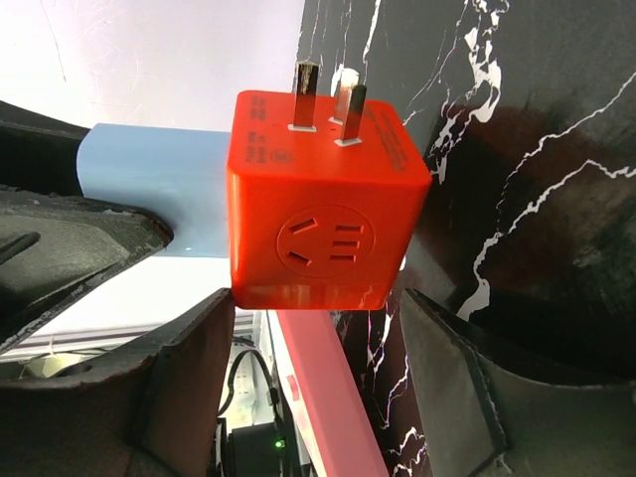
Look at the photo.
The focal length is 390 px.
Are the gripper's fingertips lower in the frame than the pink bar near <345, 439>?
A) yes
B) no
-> B
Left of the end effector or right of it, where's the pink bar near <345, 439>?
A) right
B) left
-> A
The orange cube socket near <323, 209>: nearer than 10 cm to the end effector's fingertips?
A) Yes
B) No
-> A
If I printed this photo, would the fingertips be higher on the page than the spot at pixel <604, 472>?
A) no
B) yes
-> B
